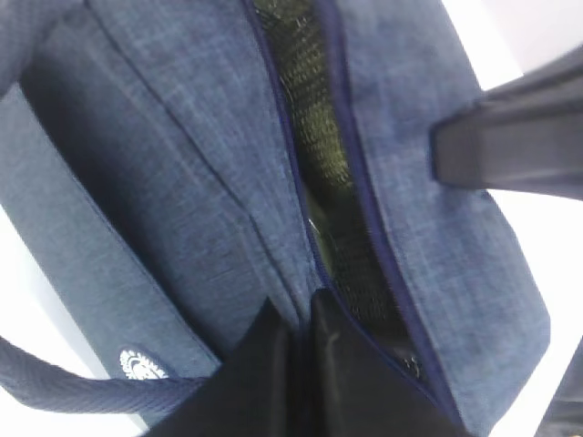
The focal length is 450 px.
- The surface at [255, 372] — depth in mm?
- Estimated at 79 mm.
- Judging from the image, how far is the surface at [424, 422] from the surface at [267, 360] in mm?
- About 30 mm, straight-line.
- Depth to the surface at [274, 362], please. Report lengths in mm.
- Roughly 82 mm.
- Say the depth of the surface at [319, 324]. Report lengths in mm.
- Roughly 97 mm from the viewpoint.
